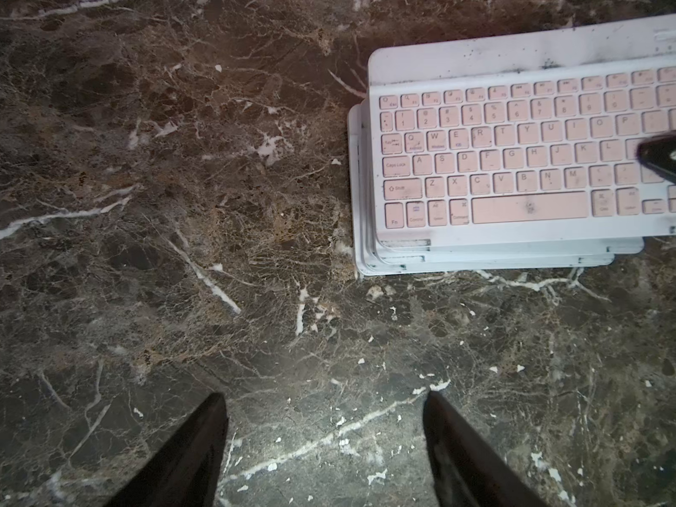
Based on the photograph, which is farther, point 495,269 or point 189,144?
point 495,269

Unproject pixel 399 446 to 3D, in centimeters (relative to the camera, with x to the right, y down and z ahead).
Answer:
(5.6, 16.7, 27.1)

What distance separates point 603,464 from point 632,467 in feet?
0.112

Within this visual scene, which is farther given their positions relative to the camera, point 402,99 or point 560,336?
point 560,336

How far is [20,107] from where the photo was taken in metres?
0.227

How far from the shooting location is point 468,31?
1.033ft

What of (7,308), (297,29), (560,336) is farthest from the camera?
(560,336)

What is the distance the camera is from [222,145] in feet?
0.846

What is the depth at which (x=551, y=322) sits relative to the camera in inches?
12.17

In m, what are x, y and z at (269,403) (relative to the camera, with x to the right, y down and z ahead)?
(-0.061, 0.123, 0.251)

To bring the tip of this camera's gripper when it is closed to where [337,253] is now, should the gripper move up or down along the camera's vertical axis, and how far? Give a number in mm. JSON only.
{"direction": "up", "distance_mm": 49}

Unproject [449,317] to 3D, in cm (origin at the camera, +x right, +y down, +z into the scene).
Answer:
(10.9, 5.8, 28.9)

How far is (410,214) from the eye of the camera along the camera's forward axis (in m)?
0.236

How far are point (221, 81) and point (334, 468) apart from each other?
34.9cm

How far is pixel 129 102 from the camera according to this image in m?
0.245

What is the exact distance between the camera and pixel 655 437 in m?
0.322

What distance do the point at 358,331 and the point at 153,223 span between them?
8.09 inches

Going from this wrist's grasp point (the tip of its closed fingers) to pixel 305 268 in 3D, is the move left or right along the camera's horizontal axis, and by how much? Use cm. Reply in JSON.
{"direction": "left", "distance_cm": 2.6}

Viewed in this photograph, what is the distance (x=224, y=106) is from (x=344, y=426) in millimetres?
299

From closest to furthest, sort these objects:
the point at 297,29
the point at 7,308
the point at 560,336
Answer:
the point at 7,308, the point at 297,29, the point at 560,336

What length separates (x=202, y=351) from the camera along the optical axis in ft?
0.797

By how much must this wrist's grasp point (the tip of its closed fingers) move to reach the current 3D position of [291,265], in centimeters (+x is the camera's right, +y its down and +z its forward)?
(-3.9, -3.8, 16.6)

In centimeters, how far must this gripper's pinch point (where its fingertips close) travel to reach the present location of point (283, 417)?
18.4

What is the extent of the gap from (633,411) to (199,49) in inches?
21.96

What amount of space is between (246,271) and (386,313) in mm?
137

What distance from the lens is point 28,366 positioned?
216mm

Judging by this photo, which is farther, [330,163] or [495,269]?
[495,269]
